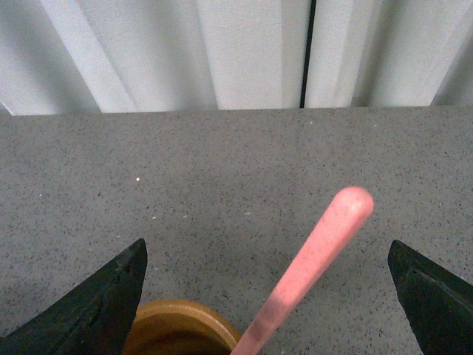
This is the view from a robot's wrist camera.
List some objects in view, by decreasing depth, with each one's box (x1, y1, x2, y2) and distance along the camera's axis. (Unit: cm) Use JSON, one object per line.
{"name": "white curtain", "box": [0, 0, 473, 115], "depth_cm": 42.3}
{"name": "brown cup", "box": [122, 299, 240, 355], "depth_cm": 13.8}

